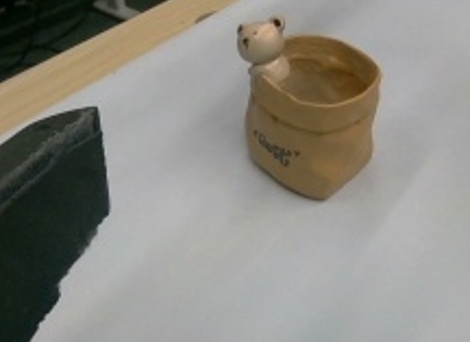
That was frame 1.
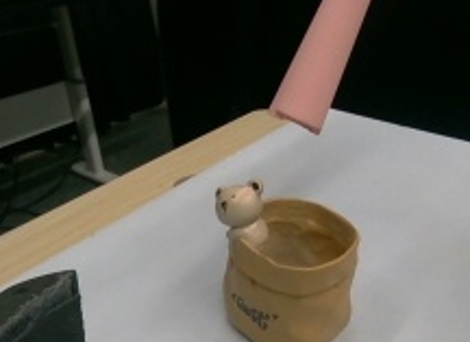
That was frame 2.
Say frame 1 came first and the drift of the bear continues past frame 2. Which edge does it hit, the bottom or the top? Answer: the bottom
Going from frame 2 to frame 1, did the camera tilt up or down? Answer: down
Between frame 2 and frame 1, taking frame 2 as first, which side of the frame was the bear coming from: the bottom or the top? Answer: the bottom
